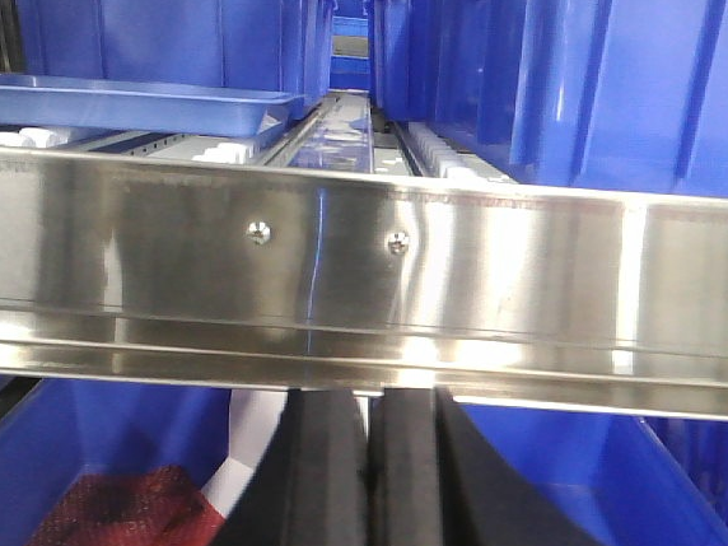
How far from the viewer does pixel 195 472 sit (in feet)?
2.870

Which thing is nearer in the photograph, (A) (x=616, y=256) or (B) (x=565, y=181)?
(A) (x=616, y=256)

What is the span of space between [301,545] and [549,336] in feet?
0.718

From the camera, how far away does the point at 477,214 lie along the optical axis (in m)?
0.259

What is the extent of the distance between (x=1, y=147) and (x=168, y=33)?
1.581 feet

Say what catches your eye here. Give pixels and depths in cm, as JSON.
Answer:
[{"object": "blue tray", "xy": [124, 102], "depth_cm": 47.6}]

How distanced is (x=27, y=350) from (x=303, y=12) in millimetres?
523

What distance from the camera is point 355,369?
0.281 meters

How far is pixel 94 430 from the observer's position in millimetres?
858

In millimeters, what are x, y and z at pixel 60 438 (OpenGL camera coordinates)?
(-398, -217, -832)

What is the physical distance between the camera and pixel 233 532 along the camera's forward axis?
75mm

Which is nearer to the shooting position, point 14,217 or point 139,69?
point 14,217

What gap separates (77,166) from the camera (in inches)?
9.99

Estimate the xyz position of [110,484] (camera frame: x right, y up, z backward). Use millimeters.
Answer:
(-338, -282, -846)

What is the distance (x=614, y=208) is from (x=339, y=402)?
0.636 feet

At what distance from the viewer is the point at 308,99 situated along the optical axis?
765mm

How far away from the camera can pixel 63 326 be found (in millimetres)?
277
